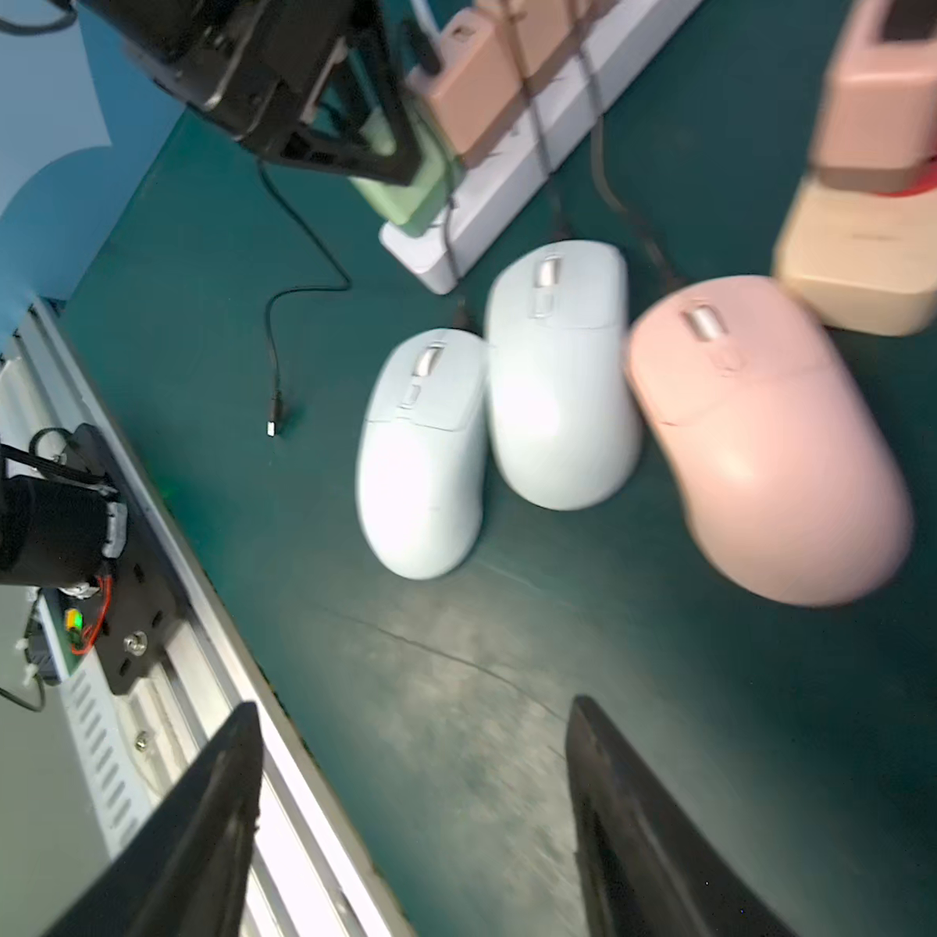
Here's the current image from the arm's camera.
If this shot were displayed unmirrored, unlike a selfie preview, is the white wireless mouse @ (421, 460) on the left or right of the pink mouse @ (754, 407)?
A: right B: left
B
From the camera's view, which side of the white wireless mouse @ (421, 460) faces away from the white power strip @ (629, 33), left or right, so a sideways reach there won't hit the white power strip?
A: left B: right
A
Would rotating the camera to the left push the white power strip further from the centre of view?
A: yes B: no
A
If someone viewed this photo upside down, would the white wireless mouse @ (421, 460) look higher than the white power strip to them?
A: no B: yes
B
